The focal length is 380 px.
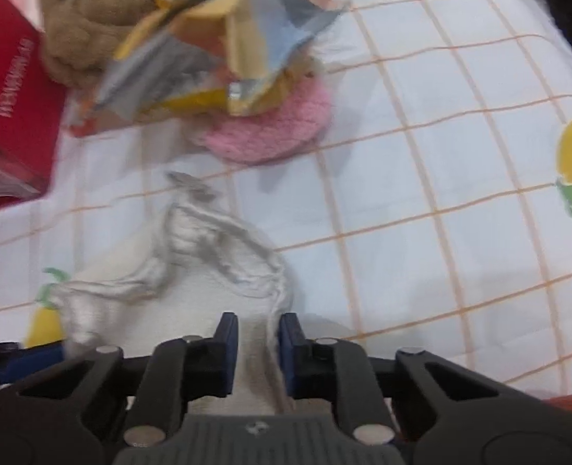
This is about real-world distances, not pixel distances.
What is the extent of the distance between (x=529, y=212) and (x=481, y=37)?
11.8 cm

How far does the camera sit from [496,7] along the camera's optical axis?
0.211 meters

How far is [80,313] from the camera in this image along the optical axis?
0.167 m

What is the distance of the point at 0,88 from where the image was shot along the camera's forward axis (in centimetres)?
18.3

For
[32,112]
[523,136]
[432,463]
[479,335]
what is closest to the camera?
[432,463]

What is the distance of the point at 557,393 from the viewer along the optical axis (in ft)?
0.485

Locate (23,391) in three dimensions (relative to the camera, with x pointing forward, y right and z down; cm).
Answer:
(6.3, -5.4, 3.3)

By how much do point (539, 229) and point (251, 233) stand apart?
0.149 meters

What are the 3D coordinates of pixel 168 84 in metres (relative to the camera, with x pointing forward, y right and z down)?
(0.165, -0.053, -0.068)

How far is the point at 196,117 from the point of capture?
0.201 metres

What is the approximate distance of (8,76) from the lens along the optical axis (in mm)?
189

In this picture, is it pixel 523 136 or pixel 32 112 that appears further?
pixel 32 112

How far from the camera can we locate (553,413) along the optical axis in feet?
0.184

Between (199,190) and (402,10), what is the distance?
7.01 inches

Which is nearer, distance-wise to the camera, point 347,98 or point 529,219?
point 529,219

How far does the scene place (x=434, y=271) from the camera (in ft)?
0.584

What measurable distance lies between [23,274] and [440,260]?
254 millimetres

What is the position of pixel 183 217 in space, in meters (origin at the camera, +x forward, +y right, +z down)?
(0.188, -0.050, -0.008)

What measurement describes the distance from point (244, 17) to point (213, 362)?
121mm

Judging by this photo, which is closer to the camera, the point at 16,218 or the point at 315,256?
the point at 315,256

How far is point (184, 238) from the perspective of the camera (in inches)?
7.31

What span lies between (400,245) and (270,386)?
90 millimetres

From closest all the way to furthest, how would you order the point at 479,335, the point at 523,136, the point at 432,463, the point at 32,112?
the point at 432,463, the point at 479,335, the point at 523,136, the point at 32,112
